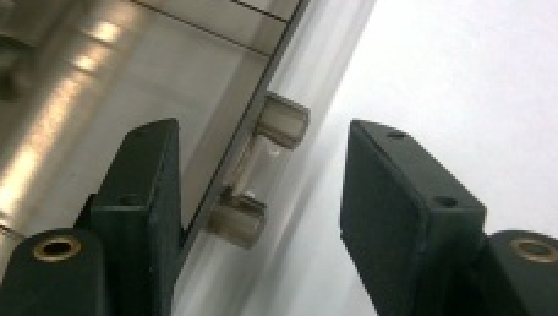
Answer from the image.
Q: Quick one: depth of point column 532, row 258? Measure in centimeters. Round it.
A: 7 centimeters
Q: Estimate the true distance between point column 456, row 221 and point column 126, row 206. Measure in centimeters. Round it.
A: 5 centimeters
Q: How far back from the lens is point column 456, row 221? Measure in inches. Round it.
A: 3 inches
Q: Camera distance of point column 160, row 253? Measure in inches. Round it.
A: 3 inches
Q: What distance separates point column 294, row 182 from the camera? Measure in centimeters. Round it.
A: 14 centimeters
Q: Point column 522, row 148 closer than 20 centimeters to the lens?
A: Yes
